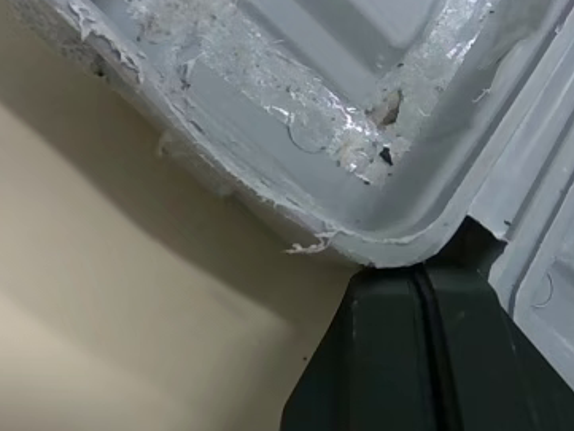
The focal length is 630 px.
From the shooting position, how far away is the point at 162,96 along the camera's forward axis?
0.077 m

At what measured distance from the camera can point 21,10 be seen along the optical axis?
0.257ft

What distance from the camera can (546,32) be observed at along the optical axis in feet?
0.334

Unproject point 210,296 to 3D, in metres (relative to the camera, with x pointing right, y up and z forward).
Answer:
(-0.011, -0.012, 0.097)

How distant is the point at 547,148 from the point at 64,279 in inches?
3.00

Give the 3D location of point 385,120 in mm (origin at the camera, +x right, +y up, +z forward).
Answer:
(17, 16, 106)

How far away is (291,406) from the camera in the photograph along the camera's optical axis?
66 millimetres

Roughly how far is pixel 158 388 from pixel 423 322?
0.043 meters

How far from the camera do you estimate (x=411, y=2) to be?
0.112 metres

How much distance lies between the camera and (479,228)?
8.8 centimetres

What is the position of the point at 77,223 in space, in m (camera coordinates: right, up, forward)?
(-0.030, -0.001, 0.094)

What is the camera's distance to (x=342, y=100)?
10.5cm

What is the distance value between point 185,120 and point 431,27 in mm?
57

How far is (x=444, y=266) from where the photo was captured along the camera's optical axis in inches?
3.24

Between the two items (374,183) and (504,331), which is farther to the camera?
(374,183)

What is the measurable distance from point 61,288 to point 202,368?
23 mm

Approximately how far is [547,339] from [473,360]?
47 mm

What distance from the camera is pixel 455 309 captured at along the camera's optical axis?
0.070 m

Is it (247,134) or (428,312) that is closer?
(428,312)

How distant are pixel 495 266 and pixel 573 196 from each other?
22mm
